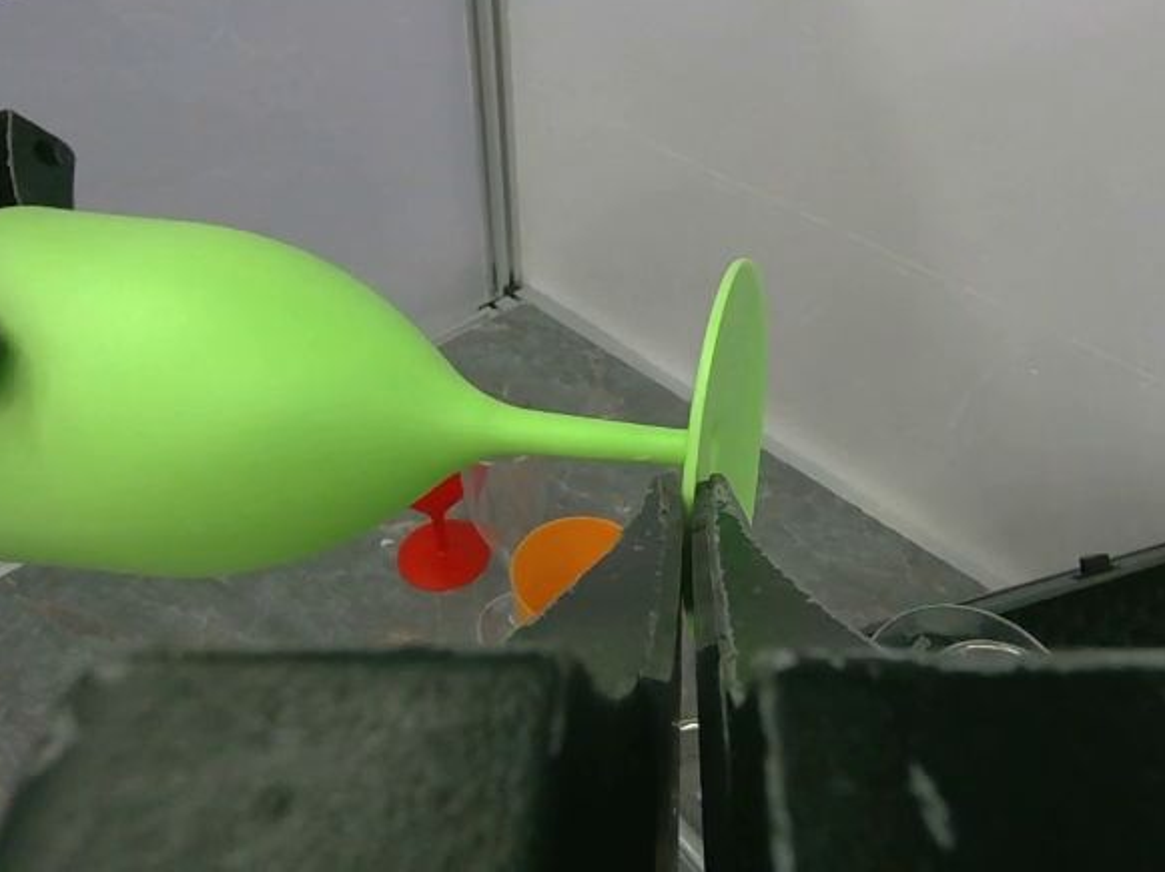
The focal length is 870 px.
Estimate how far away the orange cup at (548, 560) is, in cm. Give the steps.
Physical size ≈ 6.8 cm
Endpoints: (514, 592), (595, 518)
Apparent size = √((595 − 514)² + (592 − 518)²) = 110 px
Distance from the camera = focal length × physical size ÷ apparent size = 870 × 6.8 ÷ 110 = 53.8 cm
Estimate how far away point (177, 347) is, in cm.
15.5
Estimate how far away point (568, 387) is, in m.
0.896
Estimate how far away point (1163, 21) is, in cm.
50.2
